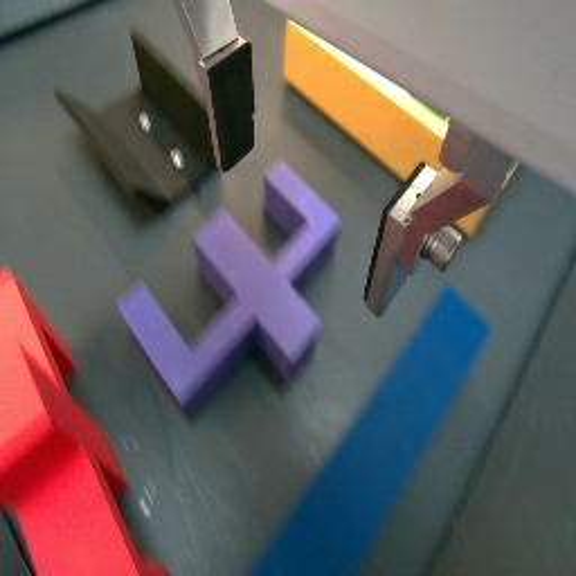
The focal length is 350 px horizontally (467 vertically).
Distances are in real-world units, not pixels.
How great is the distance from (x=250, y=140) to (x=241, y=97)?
0.060 ft

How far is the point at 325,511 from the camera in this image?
18.4cm

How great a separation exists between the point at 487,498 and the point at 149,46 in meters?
0.376

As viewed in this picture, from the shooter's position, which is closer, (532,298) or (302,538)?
(302,538)

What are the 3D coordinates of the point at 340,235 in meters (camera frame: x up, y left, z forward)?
(0.035, -0.052, 0.307)

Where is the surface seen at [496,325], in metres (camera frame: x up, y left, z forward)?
(-0.023, -0.173, 0.281)

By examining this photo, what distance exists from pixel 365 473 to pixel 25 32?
49.4cm

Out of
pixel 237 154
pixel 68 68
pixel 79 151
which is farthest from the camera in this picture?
pixel 68 68

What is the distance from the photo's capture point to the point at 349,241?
30.5 cm

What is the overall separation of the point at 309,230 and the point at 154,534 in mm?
183

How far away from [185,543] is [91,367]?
0.111 m

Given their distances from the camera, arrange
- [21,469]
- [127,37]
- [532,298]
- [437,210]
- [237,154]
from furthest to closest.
[127,37] > [532,298] > [237,154] > [21,469] > [437,210]

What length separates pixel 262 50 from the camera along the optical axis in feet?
1.351

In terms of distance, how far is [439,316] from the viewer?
0.777 feet

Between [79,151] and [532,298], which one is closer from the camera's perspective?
[532,298]

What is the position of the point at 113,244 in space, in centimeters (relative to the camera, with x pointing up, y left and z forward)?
(2.7, 13.8, 28.7)

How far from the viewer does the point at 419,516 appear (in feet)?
0.720

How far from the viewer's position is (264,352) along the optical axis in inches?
10.05

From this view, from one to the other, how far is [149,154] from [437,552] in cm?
32.4

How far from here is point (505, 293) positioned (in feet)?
0.965

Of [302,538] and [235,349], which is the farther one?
[235,349]

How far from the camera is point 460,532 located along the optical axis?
205 millimetres

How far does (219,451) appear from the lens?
0.227m
